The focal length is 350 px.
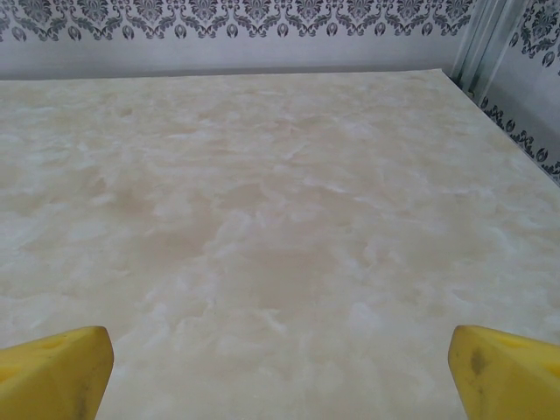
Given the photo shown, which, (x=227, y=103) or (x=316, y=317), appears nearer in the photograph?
(x=316, y=317)

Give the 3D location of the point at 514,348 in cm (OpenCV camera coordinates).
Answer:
(5.1, 2.9, 7.4)

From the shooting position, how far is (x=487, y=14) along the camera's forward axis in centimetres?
40.2

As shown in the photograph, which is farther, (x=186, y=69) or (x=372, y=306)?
(x=186, y=69)

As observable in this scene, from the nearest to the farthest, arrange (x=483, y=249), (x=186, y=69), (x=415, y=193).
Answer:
(x=483, y=249), (x=415, y=193), (x=186, y=69)

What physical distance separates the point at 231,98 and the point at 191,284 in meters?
0.23

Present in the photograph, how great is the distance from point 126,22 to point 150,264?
0.31 m

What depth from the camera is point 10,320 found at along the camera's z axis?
0.611 feet

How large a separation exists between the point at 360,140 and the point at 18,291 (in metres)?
0.28

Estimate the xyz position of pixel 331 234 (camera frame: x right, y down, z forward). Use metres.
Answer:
(0.035, 0.014, 0.236)

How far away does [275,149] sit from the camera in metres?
0.31

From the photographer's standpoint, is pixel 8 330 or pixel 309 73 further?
pixel 309 73

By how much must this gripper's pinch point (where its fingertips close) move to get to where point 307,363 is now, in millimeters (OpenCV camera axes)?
(13, 41, 80)

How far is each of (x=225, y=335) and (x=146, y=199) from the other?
0.13m

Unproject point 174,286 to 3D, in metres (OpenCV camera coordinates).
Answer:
(-0.063, 0.043, 0.204)

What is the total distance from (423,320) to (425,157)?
164 mm

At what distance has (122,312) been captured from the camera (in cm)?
19.1

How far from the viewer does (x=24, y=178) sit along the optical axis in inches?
10.69

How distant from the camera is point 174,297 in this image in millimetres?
199

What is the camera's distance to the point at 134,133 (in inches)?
12.57

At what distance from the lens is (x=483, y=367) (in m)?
0.08

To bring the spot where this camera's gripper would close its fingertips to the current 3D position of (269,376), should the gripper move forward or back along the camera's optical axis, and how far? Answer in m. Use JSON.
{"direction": "forward", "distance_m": 0.076}

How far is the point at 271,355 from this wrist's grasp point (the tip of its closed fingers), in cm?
9.1

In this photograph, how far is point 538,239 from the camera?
0.775ft

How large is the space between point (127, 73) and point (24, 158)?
0.601 ft

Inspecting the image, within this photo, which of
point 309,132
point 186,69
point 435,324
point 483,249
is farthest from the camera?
point 186,69

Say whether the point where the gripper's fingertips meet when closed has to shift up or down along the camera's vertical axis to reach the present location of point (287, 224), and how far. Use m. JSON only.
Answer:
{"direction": "up", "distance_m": 0.028}
